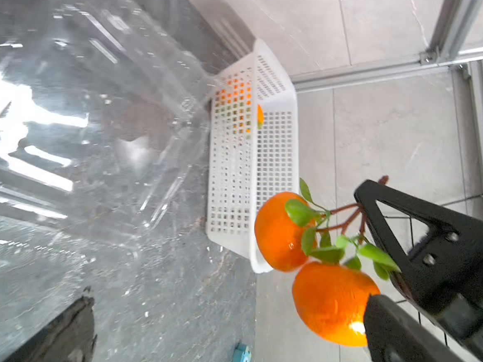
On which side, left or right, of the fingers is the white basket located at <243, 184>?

right

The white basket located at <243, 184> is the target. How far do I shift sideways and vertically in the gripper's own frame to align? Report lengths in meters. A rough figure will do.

right 0.02 m; down 0.13 m

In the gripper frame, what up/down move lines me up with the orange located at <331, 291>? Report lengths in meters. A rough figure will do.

down 0.07 m

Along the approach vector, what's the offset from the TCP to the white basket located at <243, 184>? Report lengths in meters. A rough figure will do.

~0.30 m

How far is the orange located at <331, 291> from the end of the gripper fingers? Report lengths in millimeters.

~115 mm

